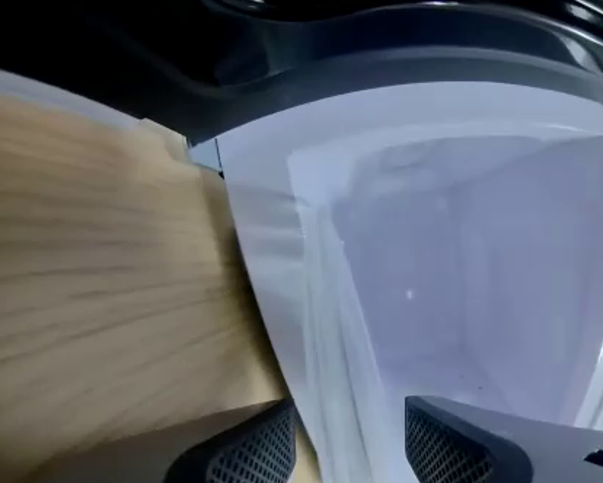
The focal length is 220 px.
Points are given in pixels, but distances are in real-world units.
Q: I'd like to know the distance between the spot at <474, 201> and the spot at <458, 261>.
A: 10.2 centimetres
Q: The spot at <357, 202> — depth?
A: 31.7 centimetres
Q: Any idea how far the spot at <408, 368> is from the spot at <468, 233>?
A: 24.9 centimetres
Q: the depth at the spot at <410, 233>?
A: 32.1 centimetres
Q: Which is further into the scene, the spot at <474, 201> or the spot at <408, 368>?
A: the spot at <408, 368>
